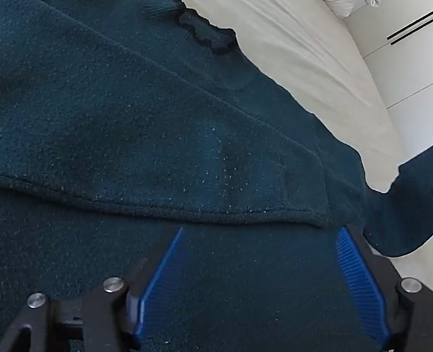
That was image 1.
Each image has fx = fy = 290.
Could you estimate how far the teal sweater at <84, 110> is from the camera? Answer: Approx. 161 millimetres.
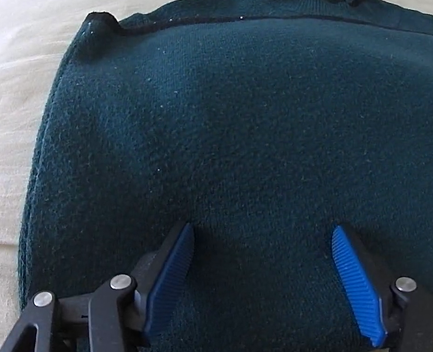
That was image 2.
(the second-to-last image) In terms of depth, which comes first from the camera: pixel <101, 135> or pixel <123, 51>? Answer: Pixel <101, 135>.
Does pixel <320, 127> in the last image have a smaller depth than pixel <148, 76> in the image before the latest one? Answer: Yes.
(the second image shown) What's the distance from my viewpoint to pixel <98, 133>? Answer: Approx. 132 millimetres.
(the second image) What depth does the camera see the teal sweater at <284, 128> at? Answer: Approx. 127 millimetres.
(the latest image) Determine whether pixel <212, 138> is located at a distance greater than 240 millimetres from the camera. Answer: No.
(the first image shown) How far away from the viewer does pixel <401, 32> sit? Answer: Approx. 1727 millimetres.
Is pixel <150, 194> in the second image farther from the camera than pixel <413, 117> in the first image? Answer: No.
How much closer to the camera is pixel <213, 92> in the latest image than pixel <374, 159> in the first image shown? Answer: 460 millimetres.
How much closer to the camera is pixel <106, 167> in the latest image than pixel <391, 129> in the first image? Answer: 814 millimetres.
